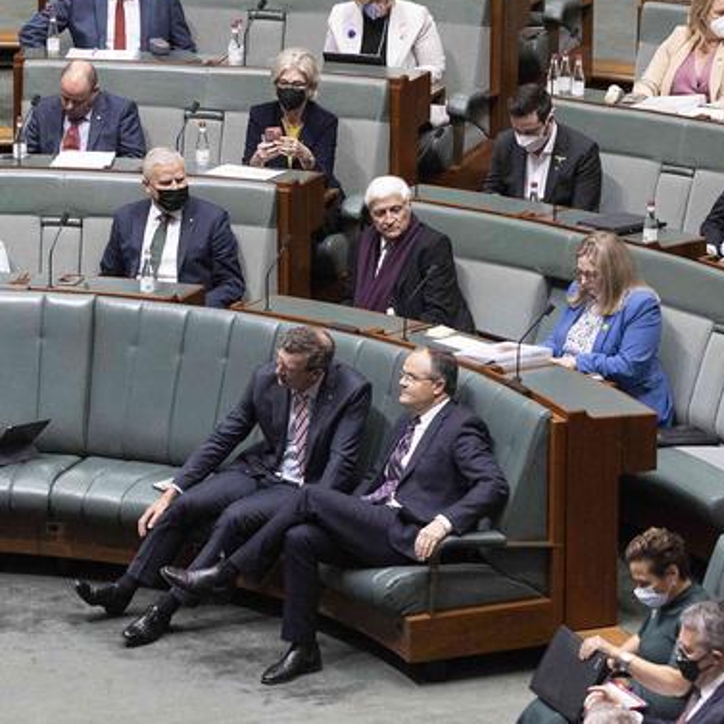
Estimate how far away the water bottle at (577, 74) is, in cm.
1849.2
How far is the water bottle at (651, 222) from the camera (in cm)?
1578.1
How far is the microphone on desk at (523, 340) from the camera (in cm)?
1550.8
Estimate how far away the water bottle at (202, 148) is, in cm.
1757.8
